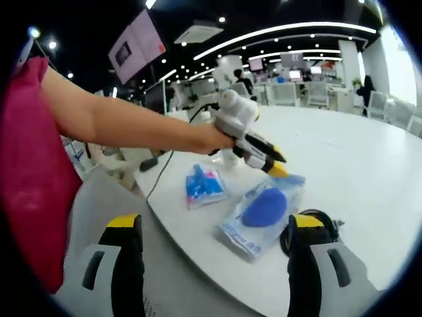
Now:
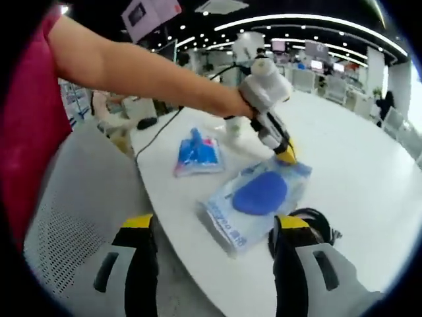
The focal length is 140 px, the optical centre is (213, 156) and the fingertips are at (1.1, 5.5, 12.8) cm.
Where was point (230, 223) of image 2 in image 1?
[245, 237]
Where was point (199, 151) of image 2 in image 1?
[206, 184]
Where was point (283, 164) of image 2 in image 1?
[279, 180]
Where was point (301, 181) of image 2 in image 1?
[297, 190]
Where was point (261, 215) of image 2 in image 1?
[268, 225]
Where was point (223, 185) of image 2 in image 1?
[232, 208]
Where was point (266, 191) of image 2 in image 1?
[269, 205]
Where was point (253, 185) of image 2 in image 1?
[257, 203]
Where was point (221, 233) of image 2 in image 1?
[239, 246]
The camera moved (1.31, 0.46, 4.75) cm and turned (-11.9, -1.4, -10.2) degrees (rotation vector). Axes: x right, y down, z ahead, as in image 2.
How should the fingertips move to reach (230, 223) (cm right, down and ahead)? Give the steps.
Match in image 1: (245, 237)
Lens distortion: too large to triangulate
Depth ≈ 19.6 cm
Right of the camera ≈ 2.6 cm
Down from the camera ≈ 10.4 cm
From the fingertips = (right, down, depth) - fingertips = (2.6, 10.4, 19.6) - (1.1, 5.5, 12.8) = (1.5, 4.9, 6.8) cm
Between the fingers? no
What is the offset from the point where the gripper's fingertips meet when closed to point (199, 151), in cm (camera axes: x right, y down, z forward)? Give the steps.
Match in image 1: (206, 184)
Lens distortion: small
With the camera's turn undone = (206, 184) rotated by (11.9, 1.4, 10.2) degrees = (207, 153)
Disparity in x = 207 - 199 = 8 px, too small to triangulate
Depth ≈ 30.9 cm
Right of the camera ≈ -3.2 cm
Down from the camera ≈ -1.0 cm
From the fingertips = (right, down, depth) - fingertips = (-3.2, -1.0, 30.9) - (1.1, 5.5, 12.8) = (-4.3, -6.5, 18.1) cm
Between the fingers? no
